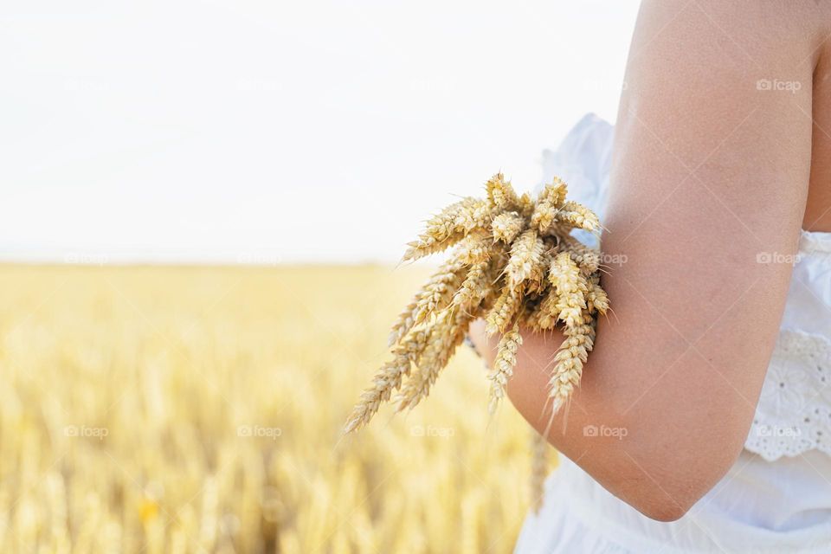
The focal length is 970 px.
distance from camera to the bundle of wheat ears	525 mm
the spot at 762,57 distance from lens	471 mm
estimated depth of the spot at 720,306	478 mm
distance camera to the spot at 765,35	470 mm
the spot at 652,410–the bundle of wheat ears located at 498,290 distance	102 mm
